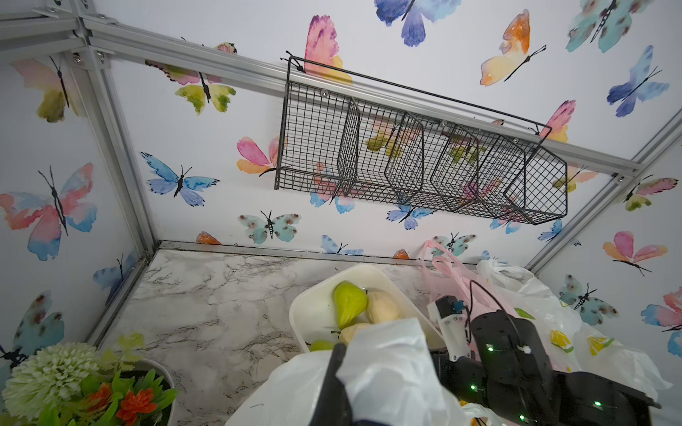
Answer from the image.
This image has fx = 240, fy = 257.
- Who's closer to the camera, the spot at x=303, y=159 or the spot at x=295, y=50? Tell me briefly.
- the spot at x=295, y=50
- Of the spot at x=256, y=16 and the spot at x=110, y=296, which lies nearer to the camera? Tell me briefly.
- Closer: the spot at x=256, y=16
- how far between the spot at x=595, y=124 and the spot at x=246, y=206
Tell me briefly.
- It comes to 0.827 m.
